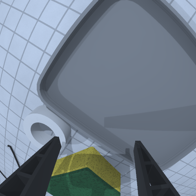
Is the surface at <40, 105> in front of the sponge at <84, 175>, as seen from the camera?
no
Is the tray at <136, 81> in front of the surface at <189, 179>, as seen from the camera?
yes
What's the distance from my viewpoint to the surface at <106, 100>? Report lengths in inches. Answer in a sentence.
The surface at <106, 100> is at a depth of 4.7 in.
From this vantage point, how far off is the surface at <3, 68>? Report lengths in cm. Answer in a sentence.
The distance from the camera to the surface at <3, 68> is 12.7 cm.
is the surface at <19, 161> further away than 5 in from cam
yes
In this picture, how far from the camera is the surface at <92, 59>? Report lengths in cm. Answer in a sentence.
The z-distance from the camera to the surface at <92, 59> is 10.8 cm.
